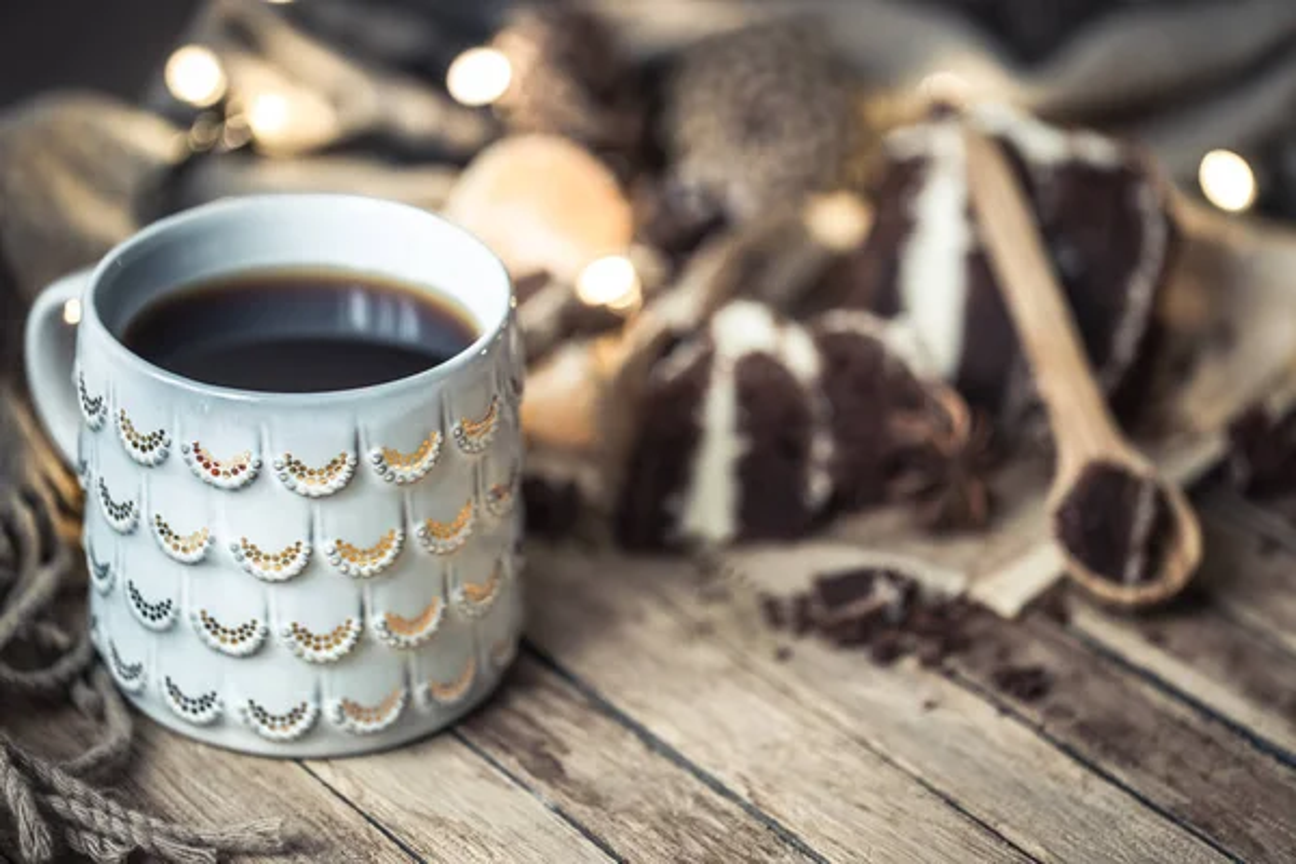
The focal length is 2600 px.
Input: Distance of the black coffee in mug at x=299, y=331 from the lens? Give it in inches. A rough figure will do.
Output: About 22 in
Input: Give an estimate of the overall length of the black coffee in mug at x=299, y=331. Give it in inches. A rough figure will do.
Output: About 3 in
Input: How far from the camera would you say the wooden spoon is? Give it in inches. A rough figure will do.
Output: About 25 in
